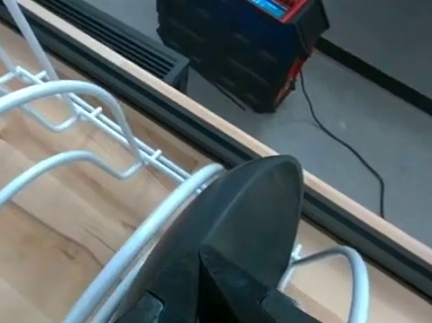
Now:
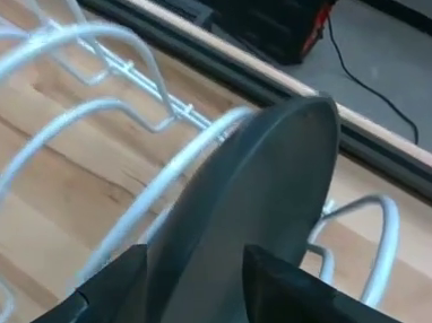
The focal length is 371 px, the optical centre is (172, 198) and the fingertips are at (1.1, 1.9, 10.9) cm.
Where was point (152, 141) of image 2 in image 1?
[117, 189]
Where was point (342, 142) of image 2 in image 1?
[304, 209]
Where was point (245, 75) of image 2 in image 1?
[213, 134]
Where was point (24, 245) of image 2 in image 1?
out of view
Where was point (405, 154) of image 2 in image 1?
[365, 223]
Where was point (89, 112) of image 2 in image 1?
[57, 164]
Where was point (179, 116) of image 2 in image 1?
[146, 162]
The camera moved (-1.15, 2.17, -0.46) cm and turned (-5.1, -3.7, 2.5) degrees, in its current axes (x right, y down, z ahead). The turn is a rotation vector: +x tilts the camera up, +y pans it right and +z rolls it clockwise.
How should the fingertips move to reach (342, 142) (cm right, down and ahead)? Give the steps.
Same point in image 1: (304, 209)
Lens distortion: small
Without the rotation = (304, 209) rotated by (5.1, 3.7, -2.5) degrees = (332, 169)
Shift in y = 169 - 142 = 27 px
Pixels from centre = 169 - 198 = -29 px
Depth = (focal length · move down - pixels from centre · move ahead) / shift = (371 · 2.17 - (-29) · (-0.46)) / 27 = (805.07 - 13.34) / 27 = 791.73 / 27 = 29.3 cm
Right of the camera = (x - centre x) · depth / focal length = (342 - 172) · 29.3 / 371 = 13.4 cm
Down from the camera = (y - centre y) · depth / focal length = (142 - 198) · 29.3 / 371 = -4.4 cm
Offset = (right, down, depth) - fingertips = (13.4, -4.4, 29.3) - (1.1, 1.9, 10.9) = (12.3, -6.3, 18.4) cm
Would the fingertips close on that exact spot? no
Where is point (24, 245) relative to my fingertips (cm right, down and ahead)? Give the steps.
Same point in image 1: out of view, so can't triangulate
Estimated depth ≈ 30.0 cm
Right of the camera ≈ -12.1 cm
Down from the camera ≈ 3.9 cm
Offset = (right, down, depth) - fingertips = (-12.1, 3.9, 30.0) - (1.1, 1.9, 10.9) = (-13.2, 2.0, 19.1) cm
Would the fingertips close on that exact spot? no
